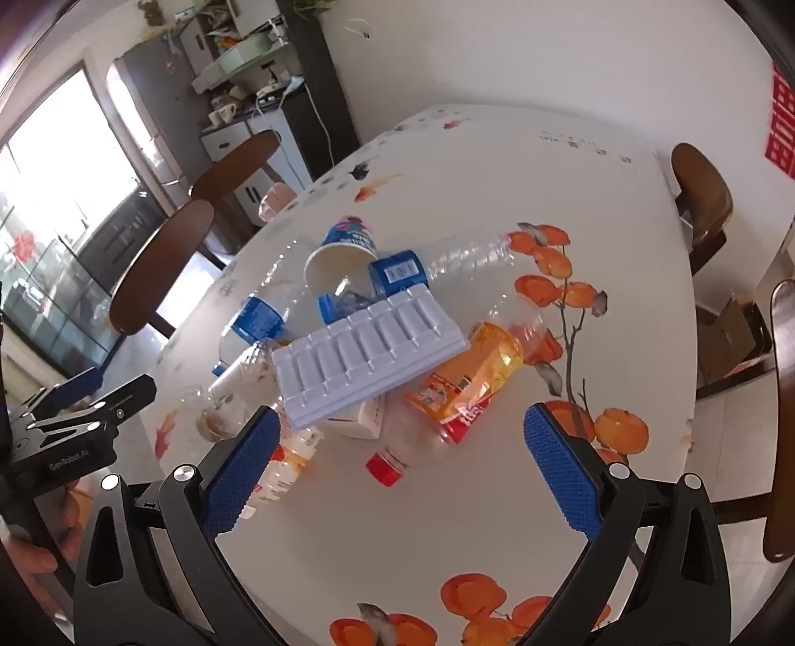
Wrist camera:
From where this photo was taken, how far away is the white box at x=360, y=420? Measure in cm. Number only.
25
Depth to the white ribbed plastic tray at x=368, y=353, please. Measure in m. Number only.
0.26
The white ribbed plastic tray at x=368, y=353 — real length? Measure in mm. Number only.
162
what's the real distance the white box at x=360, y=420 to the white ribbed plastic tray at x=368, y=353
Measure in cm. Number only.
6
